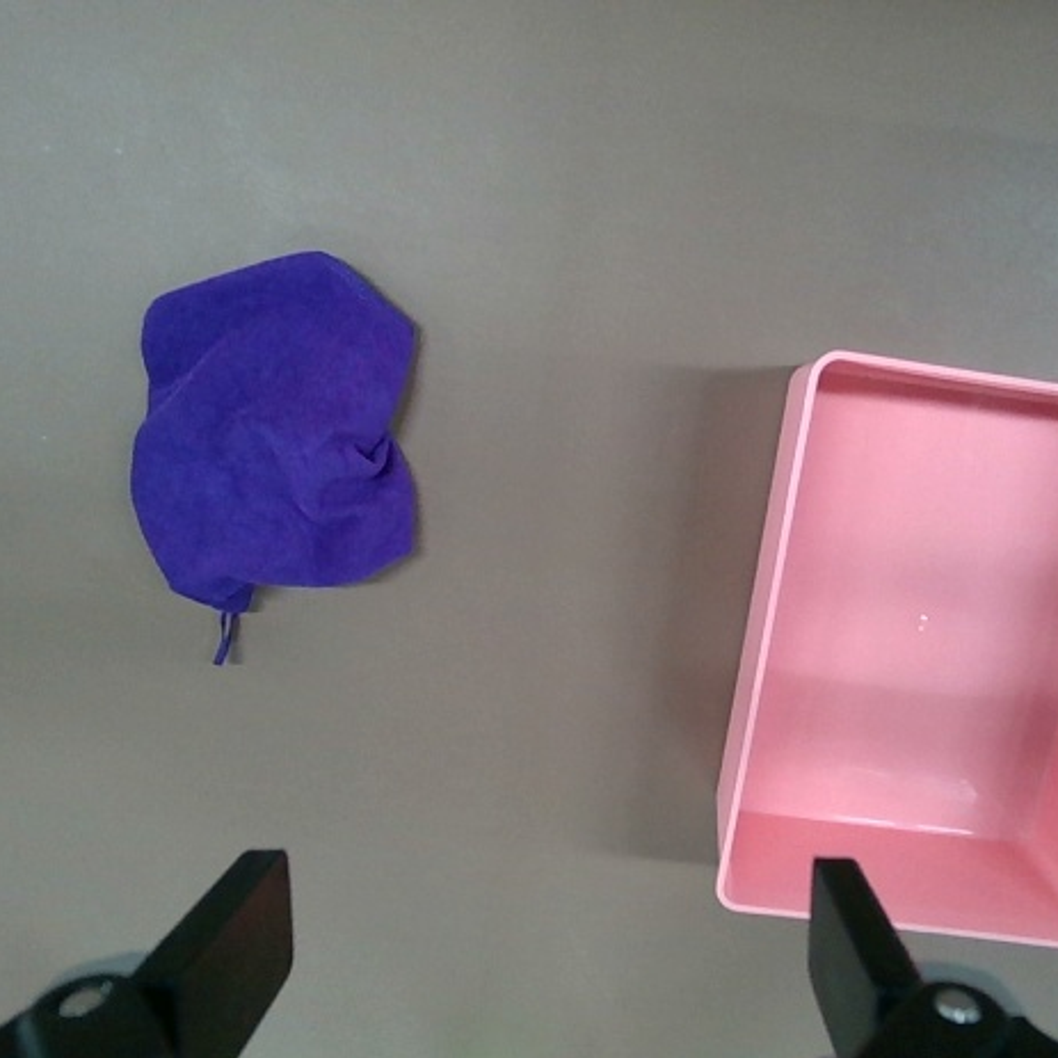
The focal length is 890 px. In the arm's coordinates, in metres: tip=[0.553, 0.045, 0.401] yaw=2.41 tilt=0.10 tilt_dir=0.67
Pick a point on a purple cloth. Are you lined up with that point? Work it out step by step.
Purple cloth: at (270, 474)
Where the gripper would land: (604, 512)
Offset right in the image ≈ -0.197 m
Offset up in the image ≈ 0.030 m
Image right, in the arm's axes = (cos(yaw), sin(yaw)) = (cos(2.41), sin(2.41)) = (-0.744, 0.668)
Image up, in the arm's axes = (-sin(yaw), cos(yaw)) = (-0.668, -0.744)
Move = offset right · image right + offset up · image up = -0.197 · (-0.744, 0.668) + 0.030 · (-0.668, -0.744) = (0.127, -0.154) m
Goal = tip + move = (0.553, 0.045) + (0.127, -0.154) = (0.680, -0.109) m
Distance to move = √(0.127² + (-0.154)²) = 0.200 m
Lined up (within 0.02 m)? 0.200 ≥ 0.02, so no
